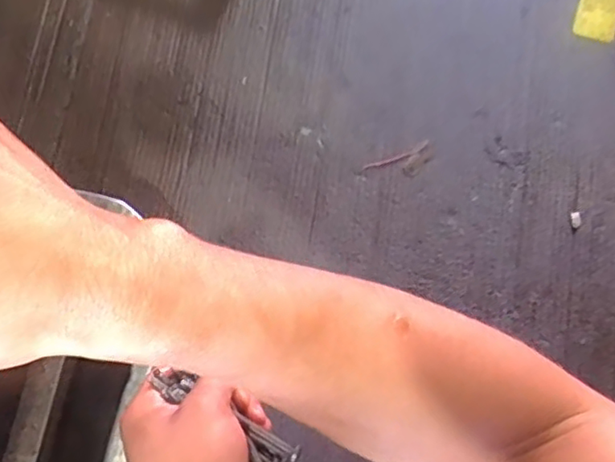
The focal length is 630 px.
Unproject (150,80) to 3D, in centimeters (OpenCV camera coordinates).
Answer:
(-19.5, -18.6, 77.5)

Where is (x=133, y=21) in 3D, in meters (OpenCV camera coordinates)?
(-0.222, -0.267, 0.794)

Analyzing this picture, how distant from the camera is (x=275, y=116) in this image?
2.487 ft

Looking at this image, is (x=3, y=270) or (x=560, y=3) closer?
(x=3, y=270)

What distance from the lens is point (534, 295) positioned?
0.713 meters

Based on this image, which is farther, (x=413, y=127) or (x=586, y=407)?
(x=413, y=127)

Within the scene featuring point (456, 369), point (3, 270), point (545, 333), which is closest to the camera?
point (3, 270)

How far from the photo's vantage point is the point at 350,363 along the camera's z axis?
26.8cm

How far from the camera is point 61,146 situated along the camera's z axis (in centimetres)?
74.5

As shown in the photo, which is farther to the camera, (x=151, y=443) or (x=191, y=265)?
(x=151, y=443)

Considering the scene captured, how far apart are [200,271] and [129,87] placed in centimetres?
59.7

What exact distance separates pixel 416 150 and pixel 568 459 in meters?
0.483

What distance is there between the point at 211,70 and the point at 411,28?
0.849ft

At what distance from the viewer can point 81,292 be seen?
8.32 inches

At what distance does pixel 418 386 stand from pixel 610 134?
56.3 centimetres

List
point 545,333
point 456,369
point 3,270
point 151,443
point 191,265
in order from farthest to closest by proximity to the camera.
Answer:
1. point 545,333
2. point 151,443
3. point 456,369
4. point 191,265
5. point 3,270

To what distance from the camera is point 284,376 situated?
0.849ft

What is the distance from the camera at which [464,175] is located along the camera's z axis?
74.0 cm

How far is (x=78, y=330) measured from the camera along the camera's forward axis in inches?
8.45

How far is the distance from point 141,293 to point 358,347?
99 mm

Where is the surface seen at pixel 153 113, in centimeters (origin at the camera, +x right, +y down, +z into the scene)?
(-18.9, -14.5, 76.6)

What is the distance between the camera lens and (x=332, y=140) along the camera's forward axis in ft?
2.471

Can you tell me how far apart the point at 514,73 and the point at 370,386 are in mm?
574
